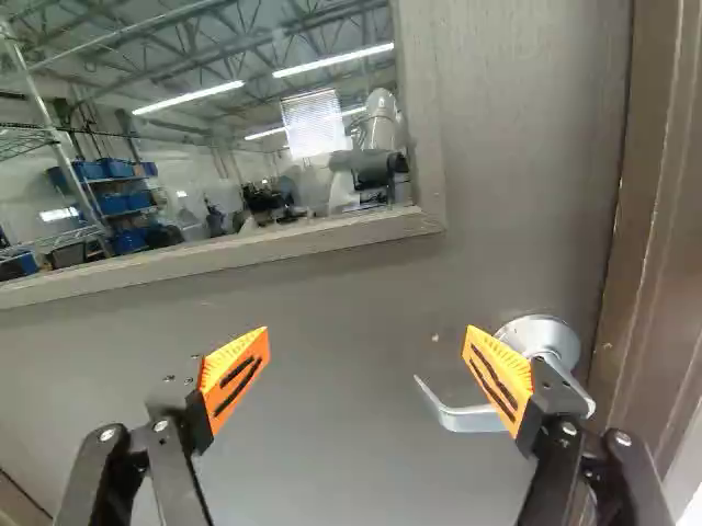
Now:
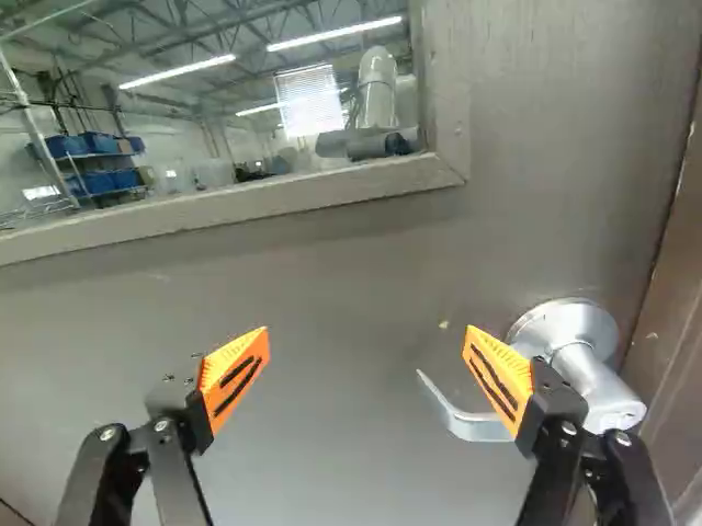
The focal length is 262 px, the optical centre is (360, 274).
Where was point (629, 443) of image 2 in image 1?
on the gripper
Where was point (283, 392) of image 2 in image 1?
[281, 396]
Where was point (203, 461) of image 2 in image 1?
[204, 461]
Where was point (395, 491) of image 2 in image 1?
[391, 496]
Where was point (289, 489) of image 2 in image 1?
[288, 494]
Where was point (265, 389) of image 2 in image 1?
[264, 393]
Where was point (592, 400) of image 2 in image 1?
hidden
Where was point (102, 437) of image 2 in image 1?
on the gripper
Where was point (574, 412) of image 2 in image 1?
on the gripper
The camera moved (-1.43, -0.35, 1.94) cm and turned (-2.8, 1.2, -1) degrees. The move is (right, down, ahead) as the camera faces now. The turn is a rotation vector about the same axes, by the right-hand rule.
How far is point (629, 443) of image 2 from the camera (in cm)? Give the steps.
In image 1: it moves with the camera, so can't triangulate
Depth ~ 9.6 cm
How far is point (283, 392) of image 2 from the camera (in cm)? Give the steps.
In image 1: (281, 396)
Lens distortion: small
Corrected for the turn = (281, 396) rotated by (2.8, -1.2, 1) degrees = (275, 380)
Parallax in y = 380 - 392 = -12 px
Pixels from centre = 380 - 274 = 106 px
Depth = (focal length * move down - pixels from centre * move ahead) / parallax = (262 * (-0.35) - 106 * 1.94) / (-12) = (-91.7 - 205.64) / (-12) = -297.34 / (-12) = 24.8 cm
